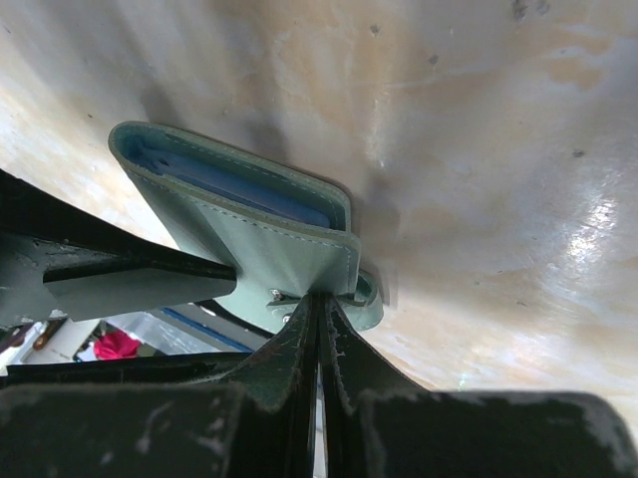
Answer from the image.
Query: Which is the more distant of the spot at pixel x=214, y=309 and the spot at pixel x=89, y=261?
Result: The spot at pixel x=214, y=309
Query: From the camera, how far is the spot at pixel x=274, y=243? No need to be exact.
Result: 5 inches
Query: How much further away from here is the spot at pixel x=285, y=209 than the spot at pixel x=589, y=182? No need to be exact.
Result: 2 inches
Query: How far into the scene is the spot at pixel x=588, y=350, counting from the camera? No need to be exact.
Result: 5 inches
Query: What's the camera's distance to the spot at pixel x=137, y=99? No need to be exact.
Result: 5 inches
